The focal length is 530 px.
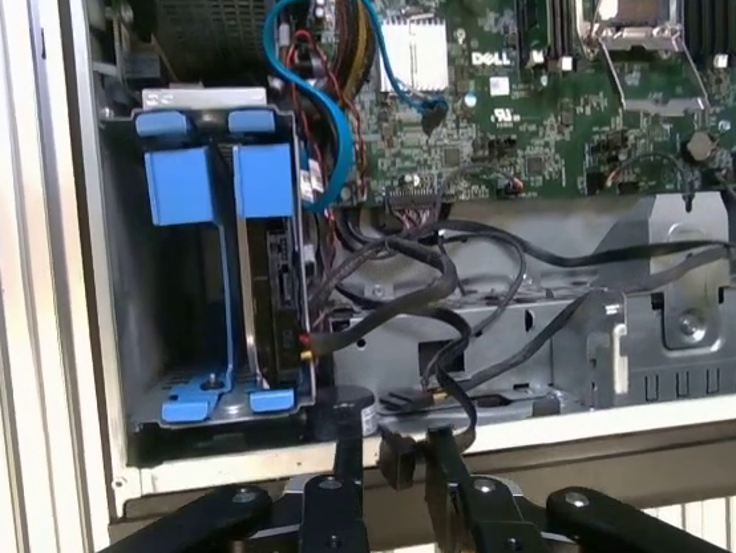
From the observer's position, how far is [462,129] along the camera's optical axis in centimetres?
34.9

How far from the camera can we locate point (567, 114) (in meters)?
0.362

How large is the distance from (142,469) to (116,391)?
29 mm

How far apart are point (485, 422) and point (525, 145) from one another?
21.9 centimetres

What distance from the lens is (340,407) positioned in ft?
0.715

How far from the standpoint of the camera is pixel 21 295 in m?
0.316

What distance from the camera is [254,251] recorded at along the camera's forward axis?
0.653ft

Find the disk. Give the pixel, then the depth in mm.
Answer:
(283, 298), 201 mm

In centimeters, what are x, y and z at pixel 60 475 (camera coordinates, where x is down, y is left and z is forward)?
(12.5, 19.4, 32.0)

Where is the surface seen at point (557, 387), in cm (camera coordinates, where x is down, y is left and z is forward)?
(5.8, -9.8, 27.3)

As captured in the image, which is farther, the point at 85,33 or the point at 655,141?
the point at 655,141

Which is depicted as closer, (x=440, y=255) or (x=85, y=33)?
(x=85, y=33)

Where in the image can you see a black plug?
(396, 460)

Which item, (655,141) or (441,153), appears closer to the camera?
(441,153)

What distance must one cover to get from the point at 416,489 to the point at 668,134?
1.062 ft

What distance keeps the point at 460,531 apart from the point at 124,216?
165 mm

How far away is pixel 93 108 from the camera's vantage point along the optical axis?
0.174m

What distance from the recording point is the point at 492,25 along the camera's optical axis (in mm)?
351

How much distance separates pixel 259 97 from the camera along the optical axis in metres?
0.194

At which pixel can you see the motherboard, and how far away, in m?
[526,97], 0.357 m

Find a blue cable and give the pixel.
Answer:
(343, 148)
